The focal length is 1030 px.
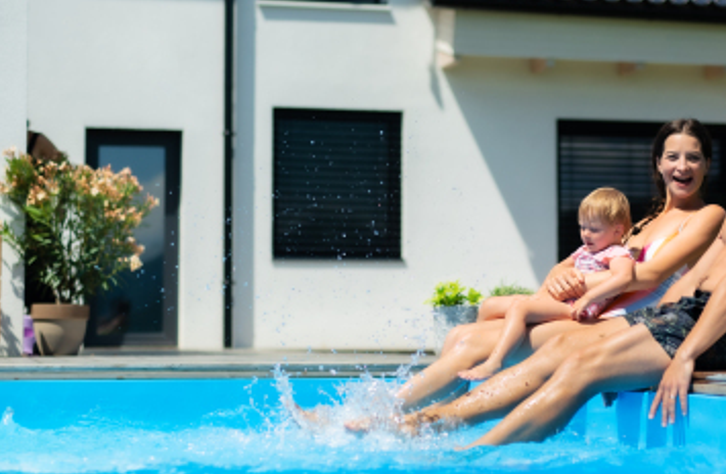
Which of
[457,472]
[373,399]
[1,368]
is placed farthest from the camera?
[1,368]

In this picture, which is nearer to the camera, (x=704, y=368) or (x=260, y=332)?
(x=704, y=368)

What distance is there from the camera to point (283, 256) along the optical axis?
10075mm

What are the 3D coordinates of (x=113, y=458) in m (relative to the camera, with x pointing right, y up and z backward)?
(-0.96, -0.86, -4.14)

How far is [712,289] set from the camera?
12.2 ft

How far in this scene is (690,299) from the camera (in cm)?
380

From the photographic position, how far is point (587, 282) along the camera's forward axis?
4252 millimetres

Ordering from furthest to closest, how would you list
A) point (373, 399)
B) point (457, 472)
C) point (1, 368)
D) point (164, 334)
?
point (164, 334) → point (1, 368) → point (373, 399) → point (457, 472)

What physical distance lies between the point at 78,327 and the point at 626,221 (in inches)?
156

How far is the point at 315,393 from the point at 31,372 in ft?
4.78

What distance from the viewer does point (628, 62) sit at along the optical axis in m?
10.0

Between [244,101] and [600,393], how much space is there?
21.9ft

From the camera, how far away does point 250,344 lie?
9.91 metres

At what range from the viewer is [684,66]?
10.5m

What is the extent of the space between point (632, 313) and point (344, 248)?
6.18m

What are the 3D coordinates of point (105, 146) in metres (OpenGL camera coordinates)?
(-2.41, 0.86, -9.92)

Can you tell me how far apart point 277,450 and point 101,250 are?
3.41 metres

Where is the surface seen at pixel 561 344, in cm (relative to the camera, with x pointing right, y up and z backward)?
(74, -40, -386)

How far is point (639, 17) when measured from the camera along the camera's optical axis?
9.97m

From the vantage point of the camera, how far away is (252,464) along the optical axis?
3.84 metres

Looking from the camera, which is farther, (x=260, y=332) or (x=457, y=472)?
(x=260, y=332)

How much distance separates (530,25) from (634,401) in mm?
6612
